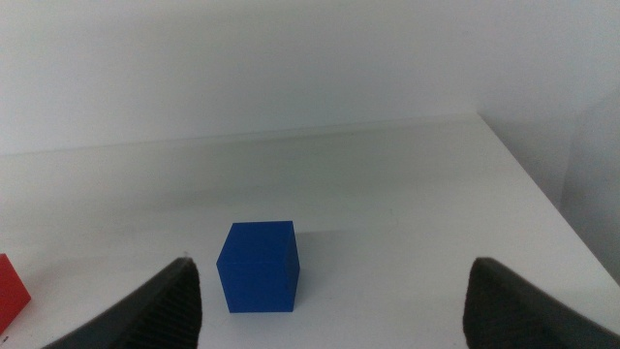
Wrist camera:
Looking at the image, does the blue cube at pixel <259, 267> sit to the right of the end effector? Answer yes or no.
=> no
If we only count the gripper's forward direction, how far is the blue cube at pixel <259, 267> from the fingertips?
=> 166 mm in the pointing direction.
